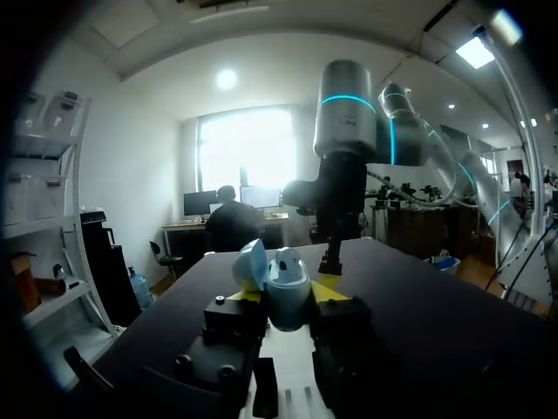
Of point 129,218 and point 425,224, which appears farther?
point 129,218

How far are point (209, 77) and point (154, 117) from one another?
0.986 metres

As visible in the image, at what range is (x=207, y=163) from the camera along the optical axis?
2.709 metres

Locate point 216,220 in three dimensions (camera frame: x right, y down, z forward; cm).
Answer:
(-68.4, 6.6, 169.1)

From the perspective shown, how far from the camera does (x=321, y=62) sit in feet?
5.256

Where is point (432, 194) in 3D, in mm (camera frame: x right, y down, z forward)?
(2066, -275, 1991)

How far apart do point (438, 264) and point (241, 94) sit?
302.6 centimetres

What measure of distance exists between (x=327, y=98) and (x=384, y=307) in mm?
350

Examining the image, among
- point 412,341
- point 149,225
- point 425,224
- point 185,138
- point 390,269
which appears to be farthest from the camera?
point 185,138

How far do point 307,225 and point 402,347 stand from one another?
8.278ft

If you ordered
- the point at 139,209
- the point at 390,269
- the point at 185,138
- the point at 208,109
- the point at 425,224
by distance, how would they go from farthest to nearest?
the point at 185,138
the point at 208,109
the point at 139,209
the point at 425,224
the point at 390,269

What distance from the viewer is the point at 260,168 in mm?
2741

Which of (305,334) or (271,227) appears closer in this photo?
(305,334)

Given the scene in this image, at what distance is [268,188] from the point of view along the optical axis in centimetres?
248.7

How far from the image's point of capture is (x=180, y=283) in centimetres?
40.8

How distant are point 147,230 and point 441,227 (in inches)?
127.51

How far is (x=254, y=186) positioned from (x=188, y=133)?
1.608 m

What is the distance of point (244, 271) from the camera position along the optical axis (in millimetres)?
91

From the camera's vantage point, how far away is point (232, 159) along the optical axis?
2.720m

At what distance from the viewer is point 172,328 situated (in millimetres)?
220

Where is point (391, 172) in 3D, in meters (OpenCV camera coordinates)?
(1.614, -0.640, 2.481)

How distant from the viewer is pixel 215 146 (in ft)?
8.827

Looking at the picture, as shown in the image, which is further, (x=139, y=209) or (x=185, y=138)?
(x=185, y=138)
